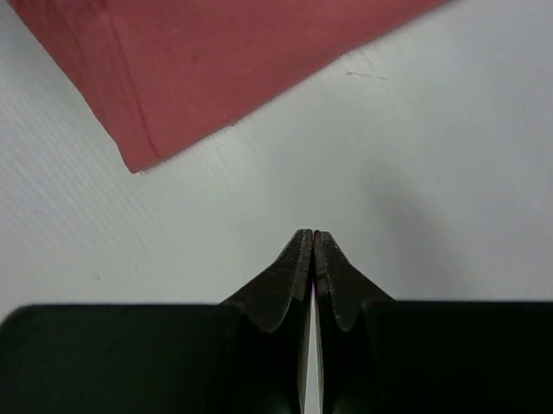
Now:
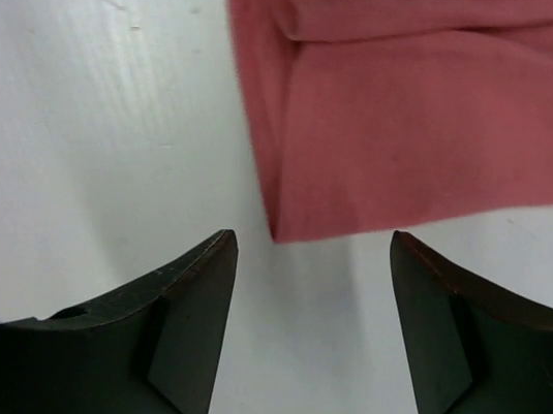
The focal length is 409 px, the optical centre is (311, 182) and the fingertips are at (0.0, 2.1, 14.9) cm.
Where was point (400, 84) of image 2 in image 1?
out of view
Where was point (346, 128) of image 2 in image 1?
[141, 52]
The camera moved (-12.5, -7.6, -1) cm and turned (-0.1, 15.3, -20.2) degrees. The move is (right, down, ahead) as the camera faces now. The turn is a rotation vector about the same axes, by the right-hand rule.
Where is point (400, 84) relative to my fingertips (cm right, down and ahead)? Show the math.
Match in image 1: out of view, so can't triangulate
Estimated depth ≈ 18.5 cm
Right of the camera = (x − centre x) × depth / focal length = (400 − 311) × 18.5 / 409 = 4.0 cm
Down from the camera = (y − centre y) × depth / focal length = (84 − 182) × 18.5 / 409 = -4.4 cm
From the fingertips = (right, down, depth) − fingertips = (4.0, -4.4, 18.5) − (0.0, 2.1, 14.9) = (4.0, -6.5, 3.6) cm
Between the fingers? no
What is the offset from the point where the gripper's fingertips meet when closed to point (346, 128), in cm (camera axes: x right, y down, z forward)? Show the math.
Match in image 1: (141, 52)
Lens distortion: small
Without the rotation = (141, 52) rotated by (0.1, -15.3, 20.2) degrees = (65, -47)
Shift in x = 65 − 346 = -281 px
Pixels from centre = 65 − 311 = -246 px
Depth = (focal length × move right − pixels from centre × move ahead) / shift = (409 × (-12.5) − (-246) × (-1)) / (-281) = (-5112.5 − 246) / (-281) = -5358.5 / (-281) = 19.1 cm
Right of the camera = (x − centre x) × depth / focal length = (346 − 311) × 19.1 / 409 = 1.6 cm
Down from the camera = (y − centre y) × depth / focal length = (128 − 182) × 19.1 / 409 = -2.5 cm
From the fingertips = (right, down, depth) − fingertips = (1.6, -2.5, 19.1) − (0.0, 2.1, 14.9) = (1.6, -4.6, 4.2) cm
Between the fingers? no
